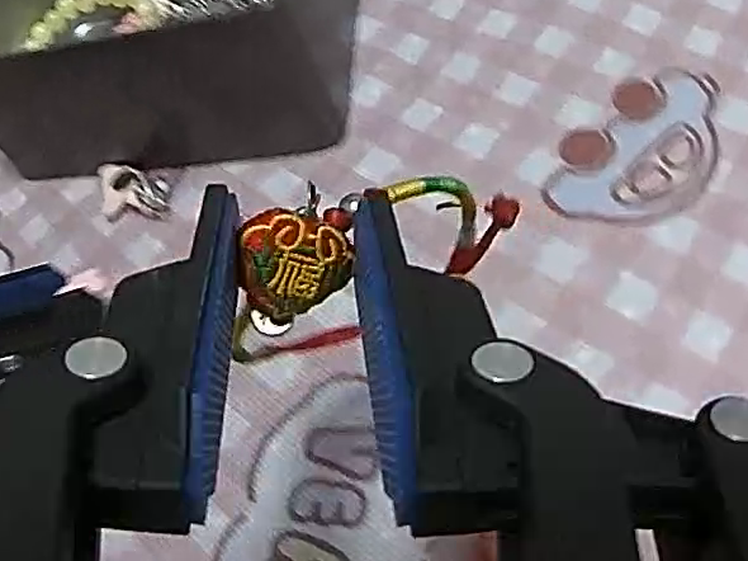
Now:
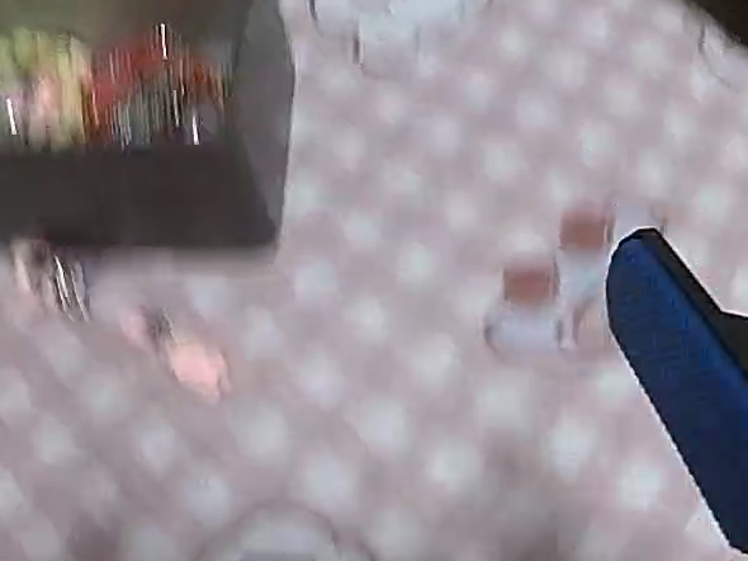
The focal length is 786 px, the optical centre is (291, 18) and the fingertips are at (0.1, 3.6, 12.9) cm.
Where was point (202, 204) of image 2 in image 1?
[271, 109]
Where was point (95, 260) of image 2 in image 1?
[177, 172]
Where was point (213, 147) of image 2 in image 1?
[271, 37]
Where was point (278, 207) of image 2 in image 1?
[344, 106]
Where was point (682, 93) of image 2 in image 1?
out of view
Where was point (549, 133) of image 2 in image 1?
[600, 17]
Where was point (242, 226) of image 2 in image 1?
[314, 129]
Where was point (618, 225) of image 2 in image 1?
[669, 91]
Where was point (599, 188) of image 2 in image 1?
[649, 61]
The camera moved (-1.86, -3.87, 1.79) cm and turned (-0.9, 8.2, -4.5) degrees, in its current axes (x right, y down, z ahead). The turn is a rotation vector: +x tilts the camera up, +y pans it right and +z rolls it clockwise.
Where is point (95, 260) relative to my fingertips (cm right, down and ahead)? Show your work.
Same point in image 1: (177, 172)
Lens distortion: too large to triangulate
Depth ≈ 26.2 cm
Right of the camera ≈ -6.9 cm
Down from the camera ≈ 8.6 cm
From the fingertips = (right, down, depth) - fingertips = (-6.9, 8.6, 26.2) - (0.1, 3.6, 12.9) = (-7.0, 5.0, 13.3) cm
Would the fingertips close on that exact spot? no
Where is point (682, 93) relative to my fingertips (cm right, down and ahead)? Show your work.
Same point in image 1: out of view, so can't triangulate
Depth ≈ 26.7 cm
Right of the camera ≈ 14.6 cm
Down from the camera ≈ 2.8 cm
From the fingertips = (right, down, depth) - fingertips = (14.6, 2.8, 26.7) - (0.1, 3.6, 12.9) = (14.5, -0.8, 13.8) cm
Would the fingertips close on that exact spot? no
